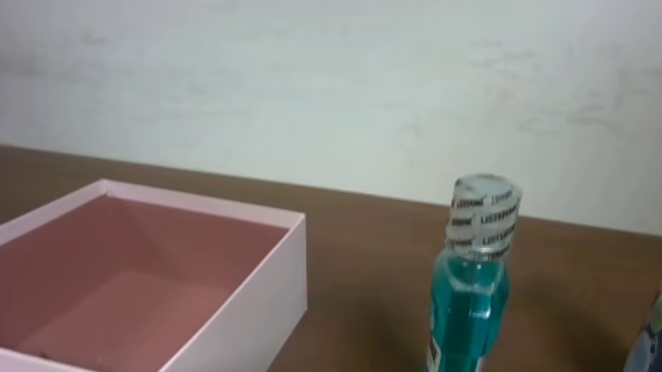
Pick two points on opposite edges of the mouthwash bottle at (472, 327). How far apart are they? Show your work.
Real size ≈ 3.2 cm
Edge pixels: (431, 321), (498, 331)
Size in pixels = √((498 − 431)² + (331 − 321)²) = 68 px
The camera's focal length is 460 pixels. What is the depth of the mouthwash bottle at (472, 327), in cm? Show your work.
Depth = focal length × real size ÷ size in pixels = 460 × 3.2 ÷ 68 = 21.6 cm
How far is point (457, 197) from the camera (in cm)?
20.9
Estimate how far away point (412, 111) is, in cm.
58.2
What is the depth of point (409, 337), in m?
0.388
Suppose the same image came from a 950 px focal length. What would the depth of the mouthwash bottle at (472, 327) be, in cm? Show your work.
Depth = focal length × real size ÷ size in pixels = 950 × 3.2 ÷ 68 = 44.7 cm
